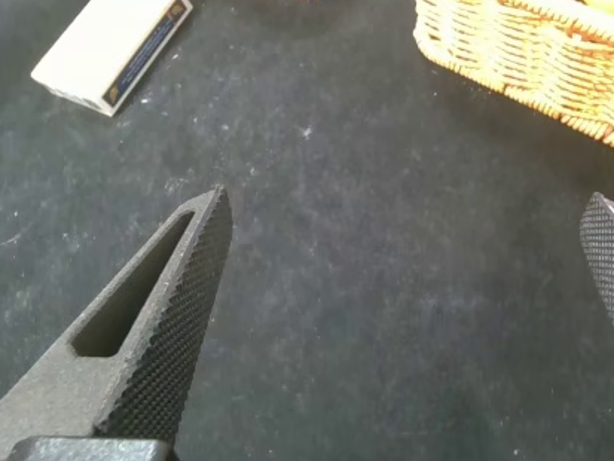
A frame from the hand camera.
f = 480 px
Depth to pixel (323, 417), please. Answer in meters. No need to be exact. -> Depth: 0.21 m.
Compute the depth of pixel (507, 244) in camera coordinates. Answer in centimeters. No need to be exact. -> That's 21 cm.
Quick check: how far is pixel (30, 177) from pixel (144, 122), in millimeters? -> It's about 81 mm.
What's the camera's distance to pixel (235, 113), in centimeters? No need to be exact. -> Estimated at 29 cm.
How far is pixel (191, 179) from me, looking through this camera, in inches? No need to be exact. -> Pixel (191, 179) sits about 11 in away.
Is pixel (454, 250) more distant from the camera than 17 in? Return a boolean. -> False
